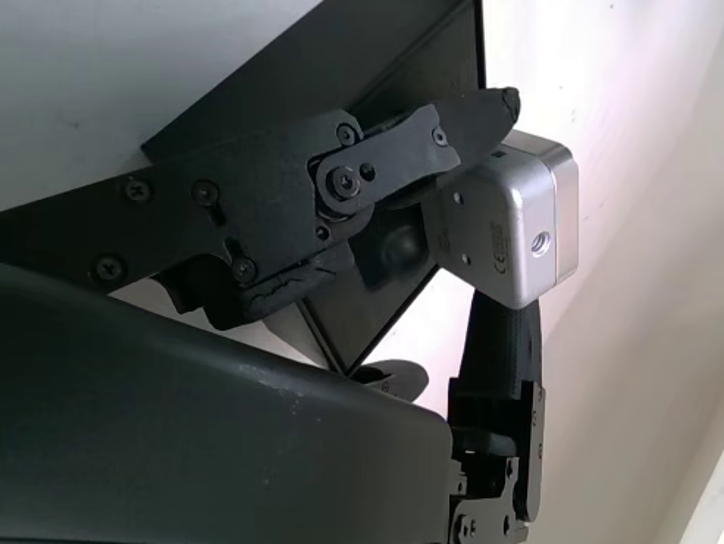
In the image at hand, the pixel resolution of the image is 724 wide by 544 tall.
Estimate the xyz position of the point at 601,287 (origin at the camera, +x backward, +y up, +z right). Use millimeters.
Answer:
(-825, -23, 353)

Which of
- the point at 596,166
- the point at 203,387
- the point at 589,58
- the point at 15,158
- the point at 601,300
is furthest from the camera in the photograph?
the point at 601,300

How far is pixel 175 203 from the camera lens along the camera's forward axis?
0.263ft

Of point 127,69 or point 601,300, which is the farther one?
point 601,300

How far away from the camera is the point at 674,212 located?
2.813 ft

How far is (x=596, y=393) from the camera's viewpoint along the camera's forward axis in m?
0.78

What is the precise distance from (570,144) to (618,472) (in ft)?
1.77

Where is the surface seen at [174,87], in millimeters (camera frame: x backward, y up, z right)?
(-131, 41, -42)

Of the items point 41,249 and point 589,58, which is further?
point 589,58

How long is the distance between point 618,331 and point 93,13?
826mm

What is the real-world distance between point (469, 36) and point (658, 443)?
782 millimetres

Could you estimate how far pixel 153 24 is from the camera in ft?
0.40

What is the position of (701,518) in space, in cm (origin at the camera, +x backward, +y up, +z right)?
(-67.7, -30.4, 41.9)

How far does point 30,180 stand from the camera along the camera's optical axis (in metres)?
0.12

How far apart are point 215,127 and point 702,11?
0.63 m

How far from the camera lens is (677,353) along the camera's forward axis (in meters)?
0.79

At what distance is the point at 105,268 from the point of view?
0.250 ft

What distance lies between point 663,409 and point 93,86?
840 mm

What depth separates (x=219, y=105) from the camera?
13.6 centimetres

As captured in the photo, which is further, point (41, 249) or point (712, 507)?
point (712, 507)

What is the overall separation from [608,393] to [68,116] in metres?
0.81

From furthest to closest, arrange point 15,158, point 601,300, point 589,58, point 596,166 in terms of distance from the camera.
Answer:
point 601,300 > point 596,166 > point 589,58 > point 15,158

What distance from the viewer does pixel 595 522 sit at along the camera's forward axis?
73.6 cm
